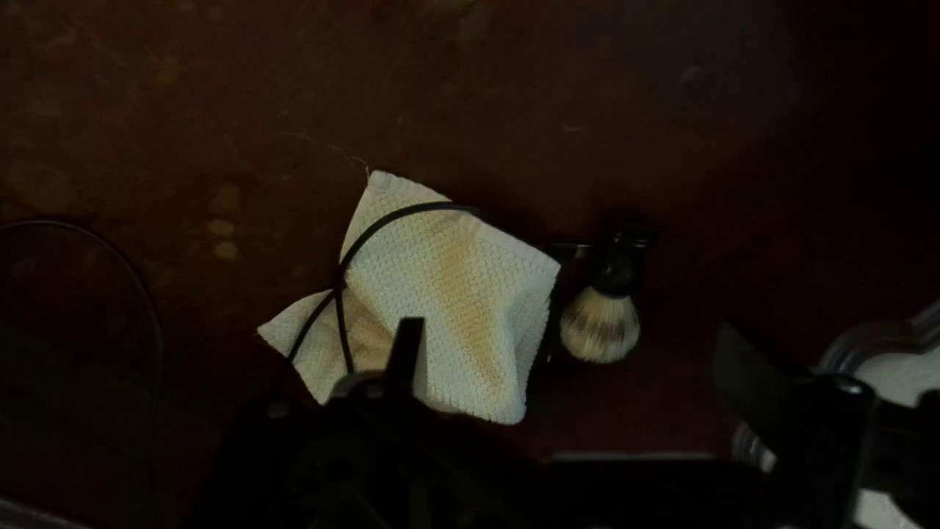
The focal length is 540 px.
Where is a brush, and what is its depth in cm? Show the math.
Pixel: (598, 317)
Edges: (596, 362), (609, 236)
Apparent span = sqrt((609 - 596)**2 + (362 - 236)**2) = 127 px
Actual span ~ 8.9 cm
Depth = focal length * actual span / apparent span = 540 * 8.9 / 127 = 37.8 cm
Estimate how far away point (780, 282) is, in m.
0.349
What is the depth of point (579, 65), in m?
0.299
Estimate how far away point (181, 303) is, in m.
0.380
